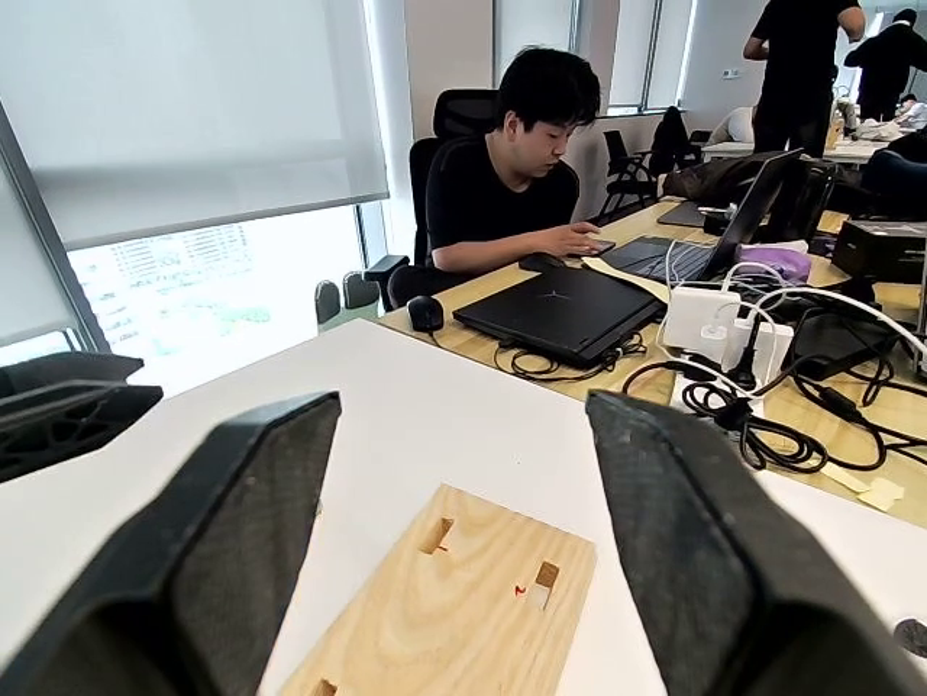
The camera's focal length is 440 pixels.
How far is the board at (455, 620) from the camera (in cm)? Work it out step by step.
Actual size ≈ 13.0 cm
Endpoints: (360, 588), (565, 658)
Apparent size = √((565 - 360)² + (658 - 588)²) = 217 px
Distance = focal length · actual size / apparent size = 440 · 13.0 / 217 = 26.4 cm
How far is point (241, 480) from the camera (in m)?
0.063
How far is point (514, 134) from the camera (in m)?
0.898
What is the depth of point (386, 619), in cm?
26.7
